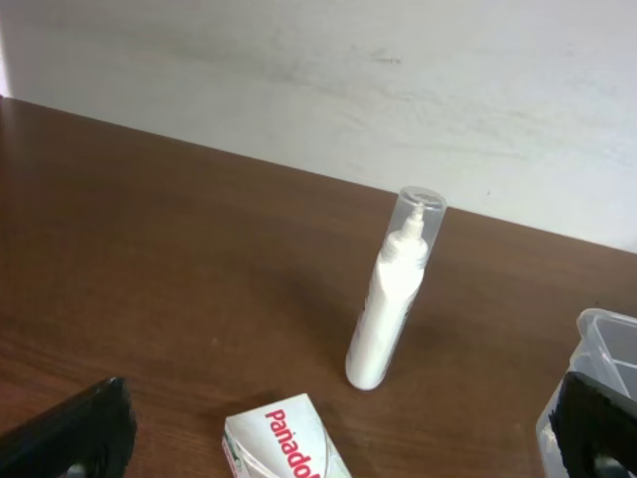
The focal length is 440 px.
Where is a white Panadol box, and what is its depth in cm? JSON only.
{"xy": [280, 450], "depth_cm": 22.7}
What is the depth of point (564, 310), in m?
0.461
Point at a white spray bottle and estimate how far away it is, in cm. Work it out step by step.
Position in the image: (420, 206)
Edges: (371, 281), (414, 296)
Size in pixels = sqrt((414 - 371)^2 + (296 - 281)^2) = 46 px
Physical size: about 2.8 cm
Distance from the camera = focal length * physical size / size in pixels = 440 * 2.8 / 46 = 26.8 cm
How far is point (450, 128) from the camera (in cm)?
58.3
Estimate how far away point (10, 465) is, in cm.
6.2
